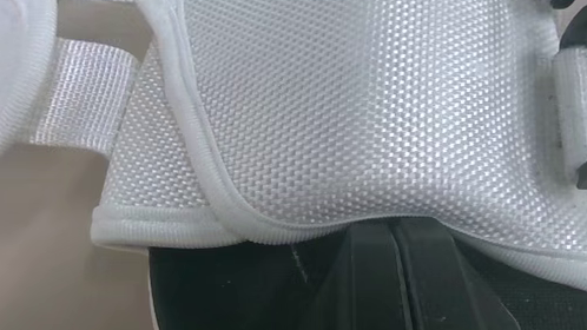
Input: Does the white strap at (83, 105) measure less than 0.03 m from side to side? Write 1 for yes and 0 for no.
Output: 1
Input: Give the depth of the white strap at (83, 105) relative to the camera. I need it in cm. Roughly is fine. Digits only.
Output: 11
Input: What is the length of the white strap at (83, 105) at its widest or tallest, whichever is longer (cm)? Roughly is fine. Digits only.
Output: 3
